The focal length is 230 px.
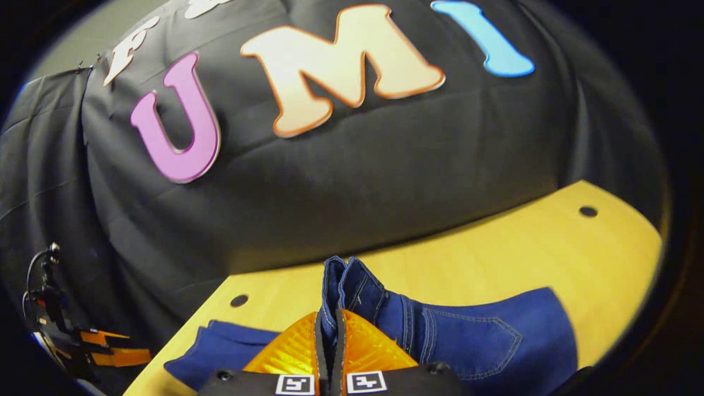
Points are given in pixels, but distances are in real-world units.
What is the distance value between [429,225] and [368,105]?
0.356 metres

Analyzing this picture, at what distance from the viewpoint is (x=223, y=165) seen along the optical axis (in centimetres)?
50.7

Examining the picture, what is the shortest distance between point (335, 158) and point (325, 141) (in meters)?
0.049

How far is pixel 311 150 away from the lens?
49.7 cm

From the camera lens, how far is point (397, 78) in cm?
43.1

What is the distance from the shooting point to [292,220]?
0.563m

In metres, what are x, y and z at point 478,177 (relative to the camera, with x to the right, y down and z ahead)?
(0.314, -0.060, 0.497)

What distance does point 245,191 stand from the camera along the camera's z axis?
0.538 m

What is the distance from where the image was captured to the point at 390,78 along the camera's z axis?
1.418 ft

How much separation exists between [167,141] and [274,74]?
375 mm

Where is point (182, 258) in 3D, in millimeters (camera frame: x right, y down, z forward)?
(-586, 235, 602)

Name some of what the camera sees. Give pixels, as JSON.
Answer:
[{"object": "waist", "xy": [345, 282]}]

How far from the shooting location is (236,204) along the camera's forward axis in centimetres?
55.1

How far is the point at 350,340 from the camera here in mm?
89

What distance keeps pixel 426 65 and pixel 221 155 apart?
1.823ft
